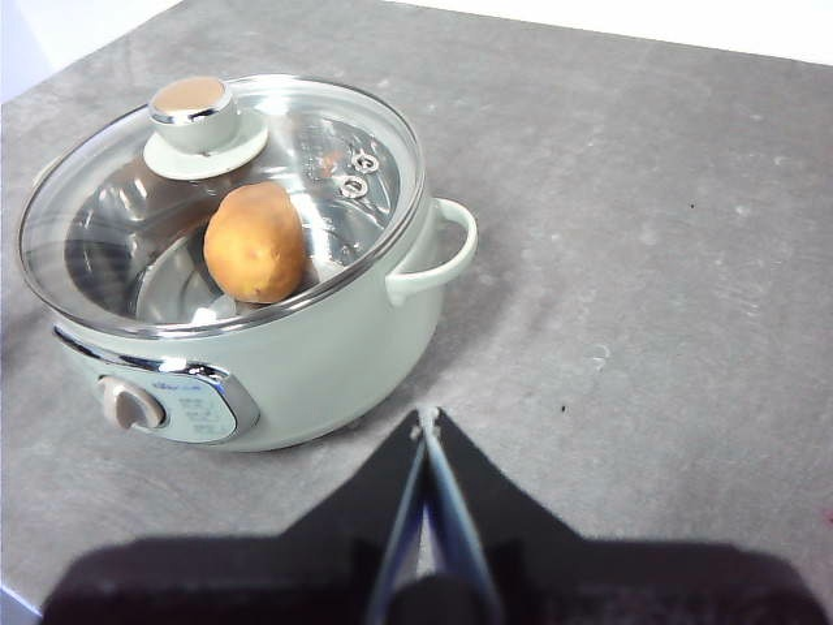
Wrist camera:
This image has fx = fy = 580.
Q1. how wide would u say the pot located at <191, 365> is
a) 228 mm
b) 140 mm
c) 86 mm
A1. a)

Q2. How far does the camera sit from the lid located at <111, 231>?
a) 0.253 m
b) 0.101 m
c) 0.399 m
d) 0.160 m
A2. c)

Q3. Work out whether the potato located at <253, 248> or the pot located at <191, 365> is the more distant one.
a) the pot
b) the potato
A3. b)

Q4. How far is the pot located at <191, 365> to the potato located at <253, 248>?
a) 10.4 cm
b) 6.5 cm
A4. a)

